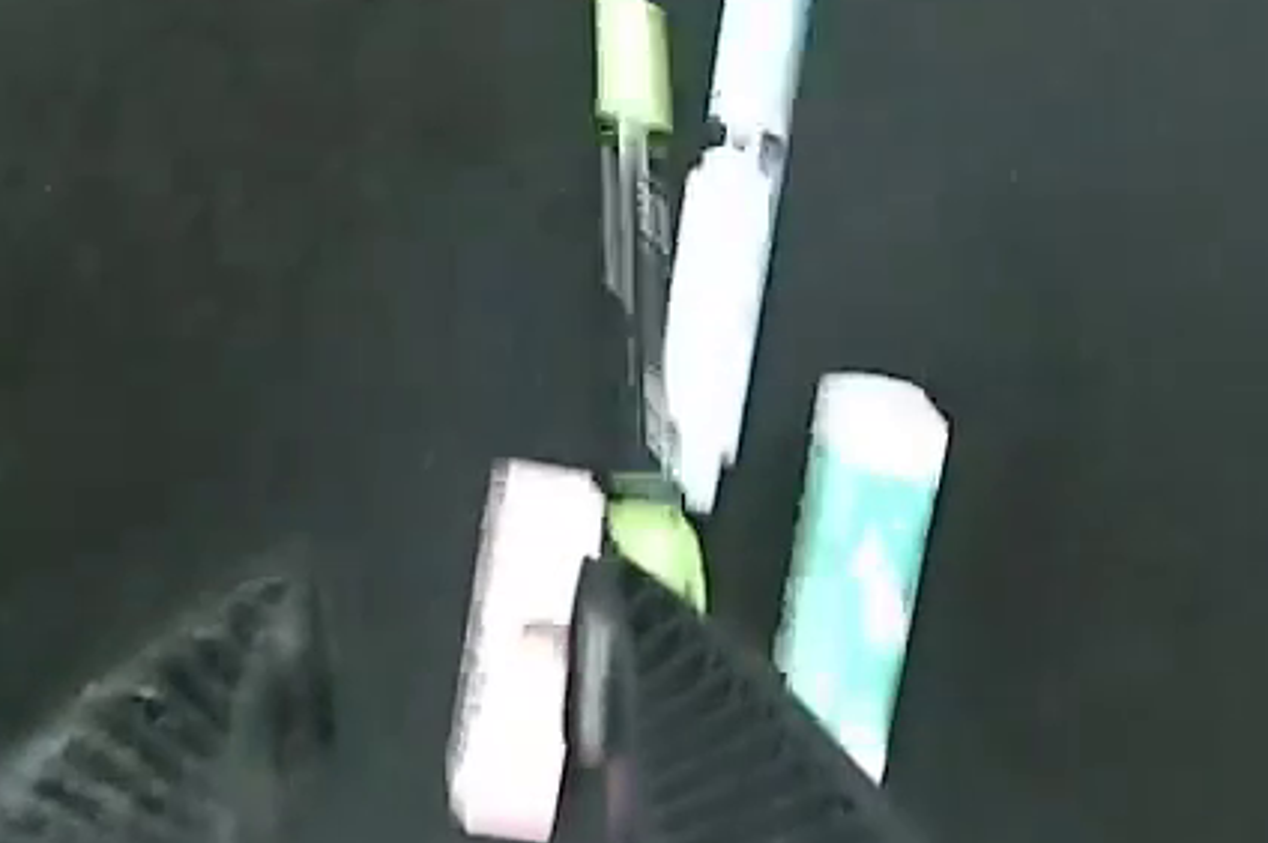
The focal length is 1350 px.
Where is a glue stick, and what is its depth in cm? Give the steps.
Pixel: (850, 551)
Endpoints: (792, 560), (918, 585)
Apparent size = sqrt((918 - 792)^2 + (585 - 560)^2) = 128 px
Actual size: about 2.3 cm
Distance = focal length * actual size / apparent size = 1350 * 2.3 / 128 = 24.3 cm
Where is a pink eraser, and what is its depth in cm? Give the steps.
Pixel: (515, 644)
Endpoints: (491, 838), (553, 464)
Apparent size = sqrt((553 - 491)^2 + (838 - 464)^2) = 379 px
Actual size: about 6.9 cm
Distance = focal length * actual size / apparent size = 1350 * 6.9 / 379 = 24.6 cm
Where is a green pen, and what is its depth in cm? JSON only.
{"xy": [635, 165], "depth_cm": 26.6}
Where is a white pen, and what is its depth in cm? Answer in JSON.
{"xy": [734, 198], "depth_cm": 26.3}
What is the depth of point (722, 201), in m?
0.262
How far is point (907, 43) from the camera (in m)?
0.277
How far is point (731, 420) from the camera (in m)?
0.260
